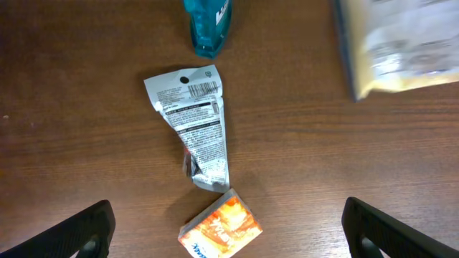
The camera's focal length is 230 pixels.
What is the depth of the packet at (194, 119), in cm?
24.6
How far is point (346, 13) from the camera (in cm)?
27.5
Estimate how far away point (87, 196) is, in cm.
25.4
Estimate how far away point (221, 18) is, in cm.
19.4
